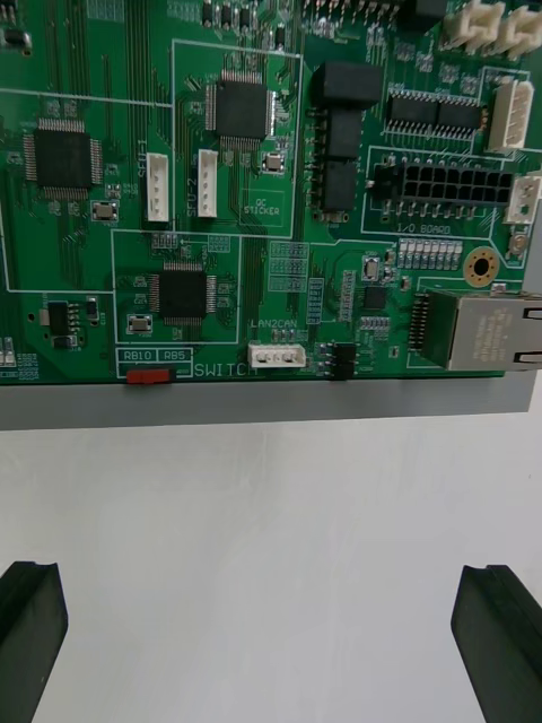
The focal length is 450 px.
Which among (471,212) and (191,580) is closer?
(471,212)

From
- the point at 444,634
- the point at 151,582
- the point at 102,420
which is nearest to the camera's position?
the point at 102,420

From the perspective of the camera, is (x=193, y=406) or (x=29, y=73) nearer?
(x=29, y=73)

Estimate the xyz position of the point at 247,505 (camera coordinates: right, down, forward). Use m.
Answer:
(-0.010, 0.087, 0.269)

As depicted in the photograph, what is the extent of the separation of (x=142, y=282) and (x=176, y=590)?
242mm

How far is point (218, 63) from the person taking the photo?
8.4 cm

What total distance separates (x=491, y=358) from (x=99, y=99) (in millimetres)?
96

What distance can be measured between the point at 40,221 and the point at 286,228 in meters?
0.049

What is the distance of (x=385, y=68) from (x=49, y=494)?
0.822ft

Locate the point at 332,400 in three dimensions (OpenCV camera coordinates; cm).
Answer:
(1.7, 0.9, 10.9)

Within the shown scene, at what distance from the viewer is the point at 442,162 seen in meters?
0.097

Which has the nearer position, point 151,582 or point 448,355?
point 448,355

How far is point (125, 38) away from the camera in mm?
80

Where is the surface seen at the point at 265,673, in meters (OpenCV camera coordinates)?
(0.001, 0.207, 0.293)

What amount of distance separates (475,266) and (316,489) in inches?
7.81

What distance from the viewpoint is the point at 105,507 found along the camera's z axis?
9.95 inches

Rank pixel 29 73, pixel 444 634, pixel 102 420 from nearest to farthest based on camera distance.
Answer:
pixel 29 73, pixel 102 420, pixel 444 634

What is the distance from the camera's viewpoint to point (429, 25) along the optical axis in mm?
86

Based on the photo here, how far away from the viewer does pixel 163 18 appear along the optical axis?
8.0 cm

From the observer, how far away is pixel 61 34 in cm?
7.8

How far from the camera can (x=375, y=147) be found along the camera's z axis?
3.66 inches

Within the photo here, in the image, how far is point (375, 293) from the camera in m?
0.103

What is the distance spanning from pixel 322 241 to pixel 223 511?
20.9cm
